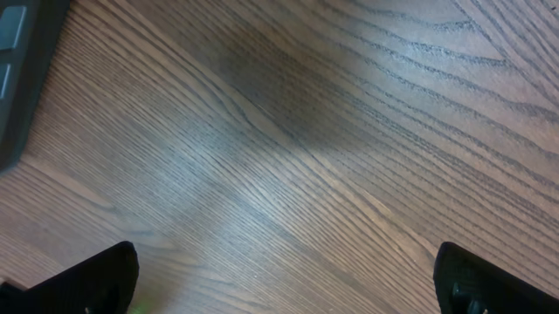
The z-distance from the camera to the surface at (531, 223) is 210 millimetres.
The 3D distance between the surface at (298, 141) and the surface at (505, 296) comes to 154 millimetres.
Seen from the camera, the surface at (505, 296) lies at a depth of 64 millimetres.
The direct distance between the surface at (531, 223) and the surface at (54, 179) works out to 394 millimetres.
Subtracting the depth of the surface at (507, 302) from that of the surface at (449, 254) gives 21 millimetres.
